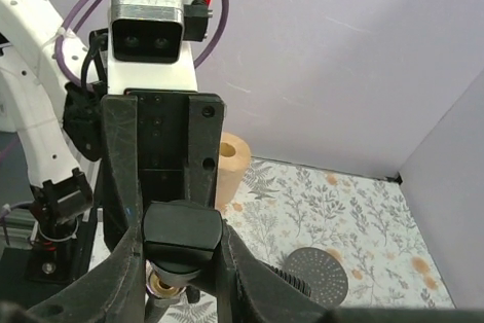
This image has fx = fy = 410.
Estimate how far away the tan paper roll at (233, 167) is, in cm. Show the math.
Physical size ≈ 13.0 cm
Opposite edges: (230, 201), (236, 136)
Size in pixels = √((236 - 230)² + (201 - 136)²) = 65 px
Depth = focal length × physical size / size in pixels = 410 × 13.0 / 65 = 82.0 cm
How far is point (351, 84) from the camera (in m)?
0.855
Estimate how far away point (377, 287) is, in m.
0.772
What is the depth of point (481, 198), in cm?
78.5
